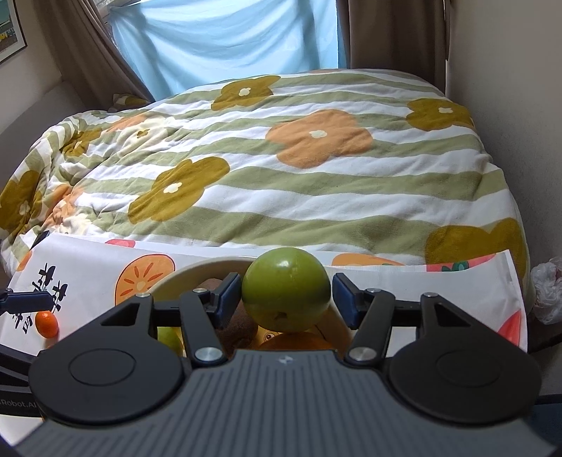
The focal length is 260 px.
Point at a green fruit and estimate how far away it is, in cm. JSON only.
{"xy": [286, 289], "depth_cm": 12.0}
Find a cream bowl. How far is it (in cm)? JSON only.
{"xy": [207, 264], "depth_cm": 20.8}
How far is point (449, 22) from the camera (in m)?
0.714
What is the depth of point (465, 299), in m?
0.173
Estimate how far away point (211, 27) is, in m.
1.104
